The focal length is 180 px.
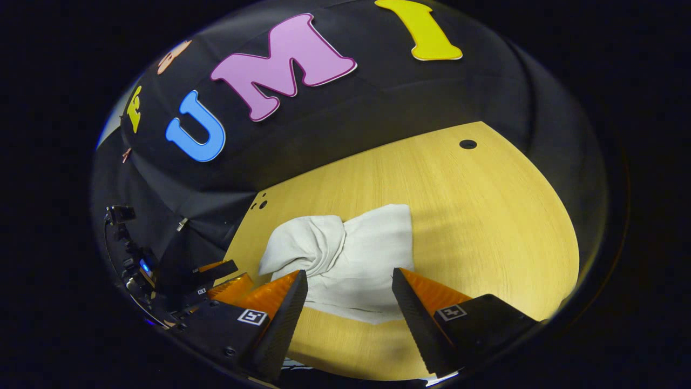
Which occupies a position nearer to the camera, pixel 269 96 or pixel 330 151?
pixel 269 96

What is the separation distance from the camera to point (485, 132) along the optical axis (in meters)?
0.406

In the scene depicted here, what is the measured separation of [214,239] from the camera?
0.703 metres

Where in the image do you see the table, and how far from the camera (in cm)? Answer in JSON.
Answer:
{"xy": [486, 216], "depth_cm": 25.9}

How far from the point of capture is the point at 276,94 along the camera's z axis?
38.1cm

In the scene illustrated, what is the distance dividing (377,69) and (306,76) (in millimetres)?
193

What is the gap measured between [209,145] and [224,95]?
9.24 inches

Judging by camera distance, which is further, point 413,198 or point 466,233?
point 413,198

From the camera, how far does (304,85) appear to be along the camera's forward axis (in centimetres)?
37.0

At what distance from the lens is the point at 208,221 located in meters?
0.662

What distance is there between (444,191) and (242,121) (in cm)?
63.0

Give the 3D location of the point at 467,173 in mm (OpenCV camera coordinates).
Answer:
(300, -71, 351)

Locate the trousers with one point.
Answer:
[345,260]

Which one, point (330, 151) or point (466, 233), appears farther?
point (330, 151)

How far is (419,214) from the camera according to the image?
351 mm

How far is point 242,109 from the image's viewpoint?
0.396 metres

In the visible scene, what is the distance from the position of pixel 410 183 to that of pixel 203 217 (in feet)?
3.018

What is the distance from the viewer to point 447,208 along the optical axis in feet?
1.057

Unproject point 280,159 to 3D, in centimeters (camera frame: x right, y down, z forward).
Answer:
(-24.5, -16.7, 59.1)
